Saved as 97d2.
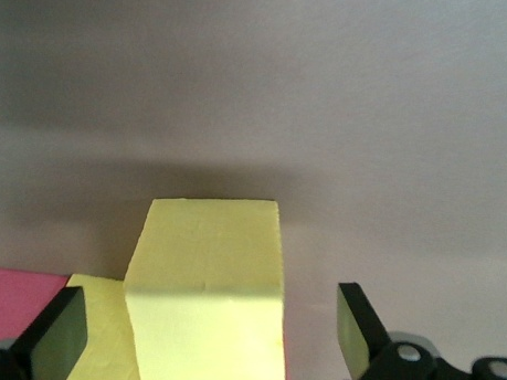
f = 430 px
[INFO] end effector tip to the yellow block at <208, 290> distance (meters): 0.006
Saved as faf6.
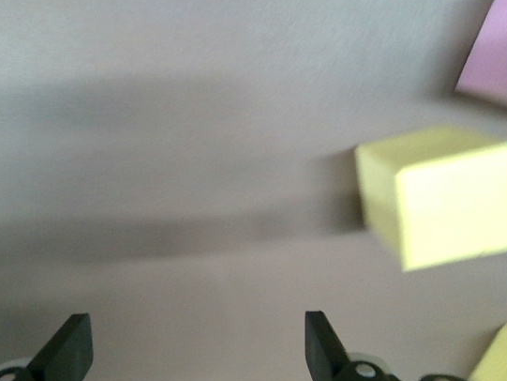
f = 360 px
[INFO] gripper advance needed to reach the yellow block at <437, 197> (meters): 0.032
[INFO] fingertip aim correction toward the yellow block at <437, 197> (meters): right 0.124, up 0.049
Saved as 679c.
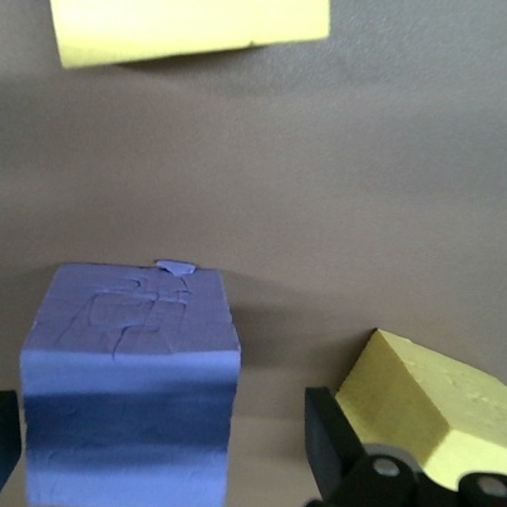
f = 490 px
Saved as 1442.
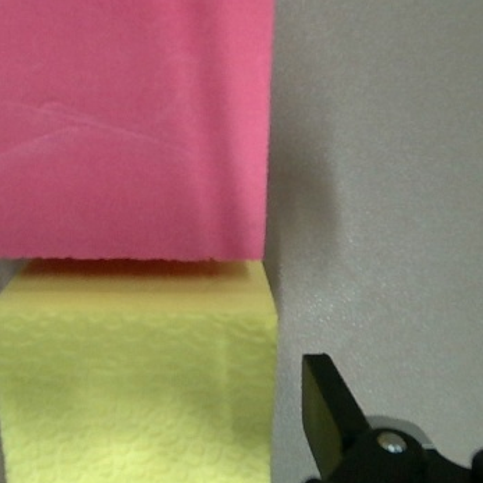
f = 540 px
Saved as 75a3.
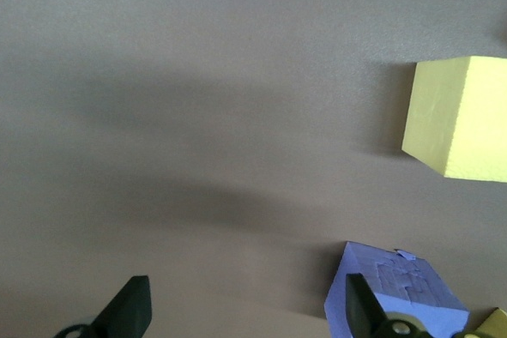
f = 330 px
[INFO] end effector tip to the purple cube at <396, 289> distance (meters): 0.097
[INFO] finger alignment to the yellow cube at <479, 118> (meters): right 0.112, up 0.079
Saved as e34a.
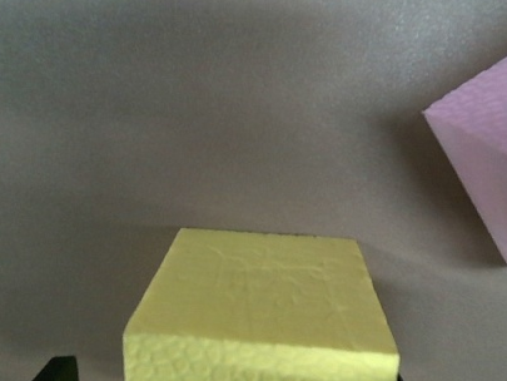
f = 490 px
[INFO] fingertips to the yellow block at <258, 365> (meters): 0.068
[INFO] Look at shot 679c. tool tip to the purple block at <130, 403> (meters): 0.028
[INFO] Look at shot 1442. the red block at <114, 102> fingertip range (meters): 0.096
